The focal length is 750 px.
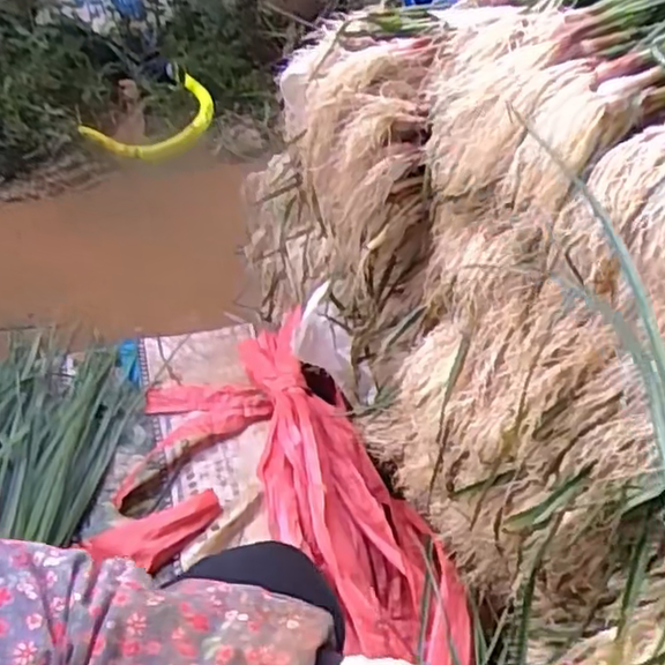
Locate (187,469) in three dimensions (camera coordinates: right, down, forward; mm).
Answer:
(-210, 198, 1087)

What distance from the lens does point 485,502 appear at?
0.717 metres

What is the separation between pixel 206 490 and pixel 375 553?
0.263m

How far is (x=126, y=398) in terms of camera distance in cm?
121.6

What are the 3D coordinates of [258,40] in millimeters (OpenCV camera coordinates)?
(-191, -749, 1922)

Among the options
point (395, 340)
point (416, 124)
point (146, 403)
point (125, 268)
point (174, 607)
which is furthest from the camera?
point (125, 268)

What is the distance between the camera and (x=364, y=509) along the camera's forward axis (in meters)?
0.930

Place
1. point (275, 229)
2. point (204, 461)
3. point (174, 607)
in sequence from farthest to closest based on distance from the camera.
point (275, 229) → point (204, 461) → point (174, 607)

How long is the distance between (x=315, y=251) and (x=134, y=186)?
74.2 cm

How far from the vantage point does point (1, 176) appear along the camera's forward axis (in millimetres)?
1724

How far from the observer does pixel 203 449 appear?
110.6 centimetres

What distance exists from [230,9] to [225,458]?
1371 millimetres

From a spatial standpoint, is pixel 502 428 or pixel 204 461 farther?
pixel 204 461

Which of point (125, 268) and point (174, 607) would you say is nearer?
point (174, 607)

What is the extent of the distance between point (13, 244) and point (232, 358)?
734mm

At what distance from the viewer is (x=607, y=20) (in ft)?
2.265

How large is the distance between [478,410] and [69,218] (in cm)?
127.2

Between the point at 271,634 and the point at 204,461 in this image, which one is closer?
the point at 271,634

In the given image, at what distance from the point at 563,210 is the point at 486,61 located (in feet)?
0.648

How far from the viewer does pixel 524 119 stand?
643 mm

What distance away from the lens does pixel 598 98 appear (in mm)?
581

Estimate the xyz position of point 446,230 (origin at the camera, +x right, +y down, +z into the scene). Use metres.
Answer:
(0.113, -0.102, 0.750)

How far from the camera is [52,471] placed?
1.077 m
